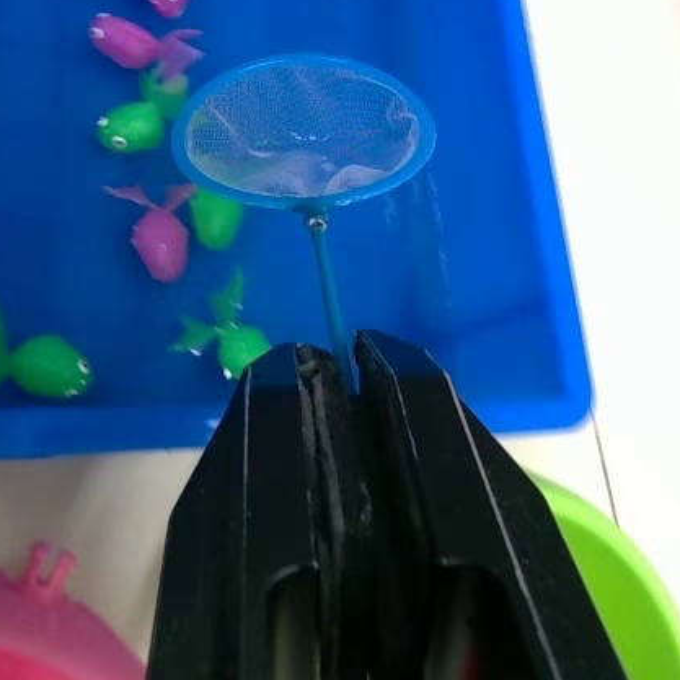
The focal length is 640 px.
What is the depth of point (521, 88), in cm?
20.1
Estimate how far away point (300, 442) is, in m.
0.065
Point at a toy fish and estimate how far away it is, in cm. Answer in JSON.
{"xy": [158, 234], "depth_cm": 20.9}
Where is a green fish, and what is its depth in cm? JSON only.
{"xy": [46, 367], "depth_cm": 18.5}
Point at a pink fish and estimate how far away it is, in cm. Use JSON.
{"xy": [119, 38], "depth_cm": 22.3}
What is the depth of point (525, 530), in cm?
5.9
